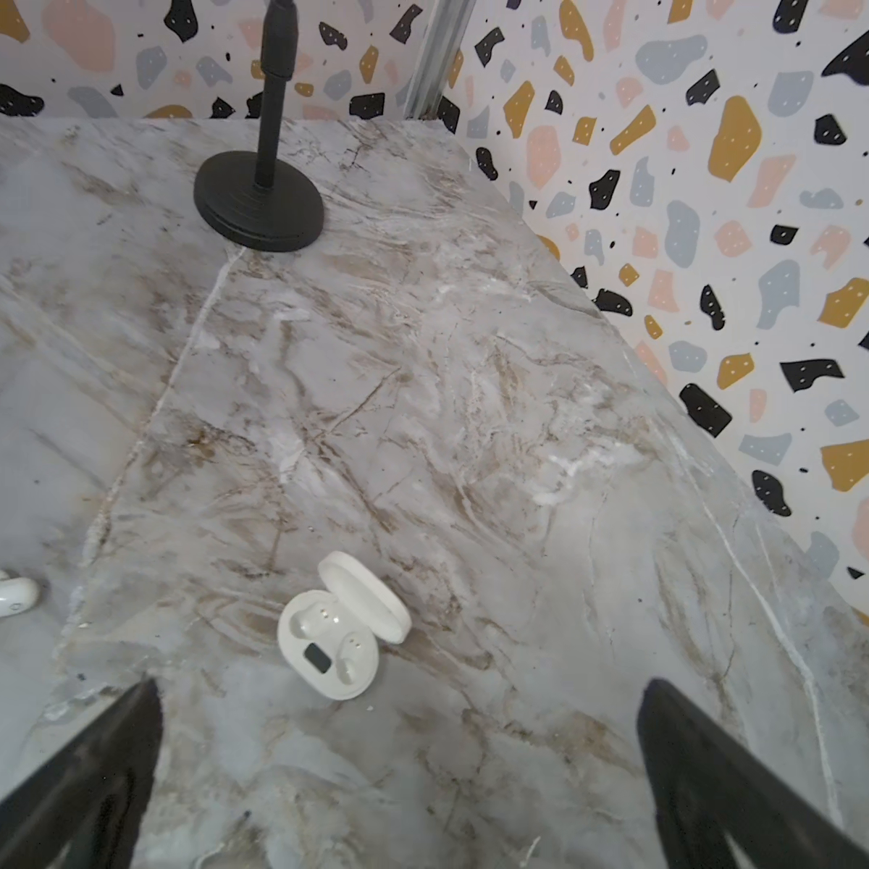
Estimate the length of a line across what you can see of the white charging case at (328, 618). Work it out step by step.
Real span ≈ 5.5 cm
Edges: (298, 595), (378, 657)
Apparent span = √((378 − 298)² + (657 − 595)²) = 101 px
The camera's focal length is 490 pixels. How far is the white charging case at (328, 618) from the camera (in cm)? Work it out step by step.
Depth = focal length × real span ÷ apparent span = 490 × 5.5 ÷ 101 = 26.7 cm
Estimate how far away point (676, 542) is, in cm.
41.9
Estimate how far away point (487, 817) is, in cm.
26.5
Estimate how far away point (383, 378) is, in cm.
40.0
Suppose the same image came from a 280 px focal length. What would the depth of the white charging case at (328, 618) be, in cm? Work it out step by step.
Depth = focal length × real span ÷ apparent span = 280 × 5.5 ÷ 101 = 15.2 cm
